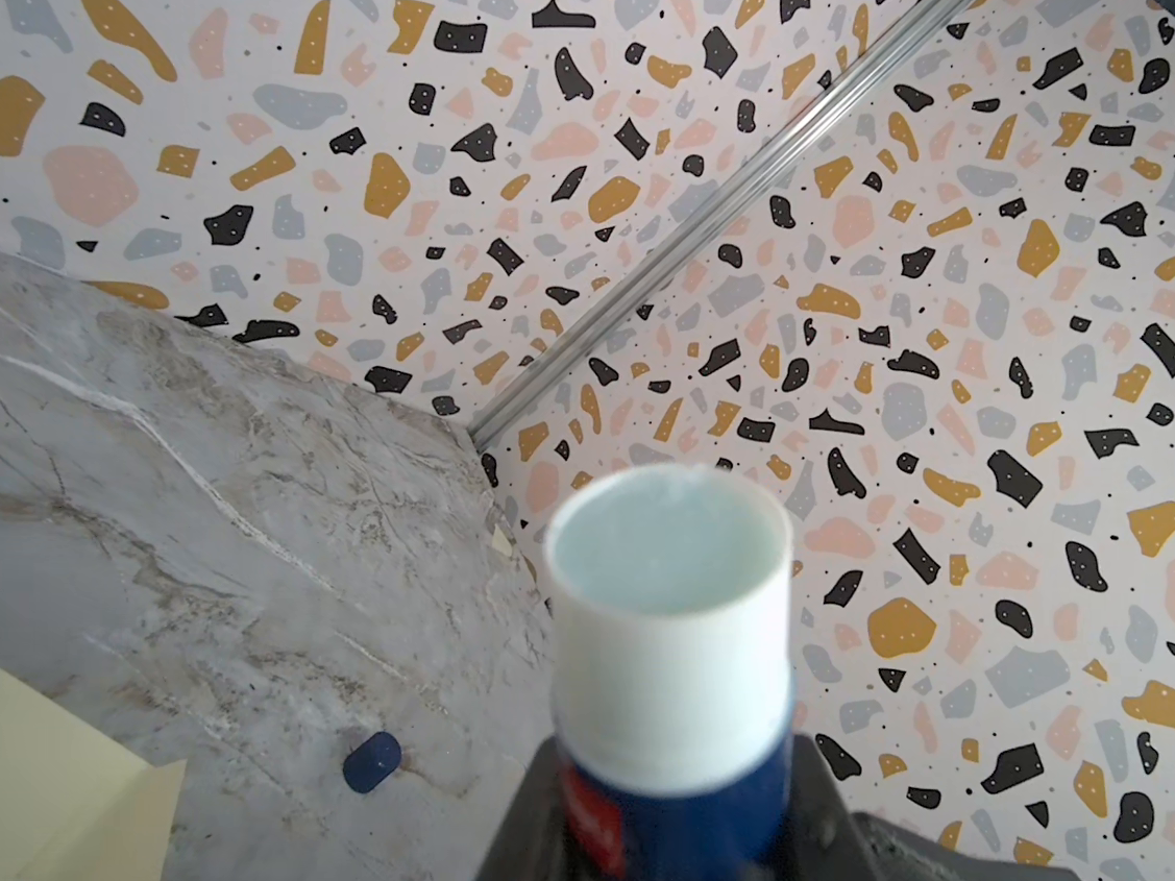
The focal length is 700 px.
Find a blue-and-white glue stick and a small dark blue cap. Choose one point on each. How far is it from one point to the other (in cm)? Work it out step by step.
Blue-and-white glue stick: at (669, 544), depth ≈ 6.4 cm
Small dark blue cap: at (377, 757), depth ≈ 44.4 cm
Gap in the image plane ≈ 28.4 cm
Depth gap = 44.4 - 6.4 = 38.0 cm
Straight-line distance = sqrt(gap in the image plane^2 + depth gap^2) = sqrt(28.4^2 + 38.0^2) = 47.4 cm
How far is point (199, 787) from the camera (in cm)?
36.9
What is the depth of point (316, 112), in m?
0.562
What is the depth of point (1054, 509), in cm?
69.7
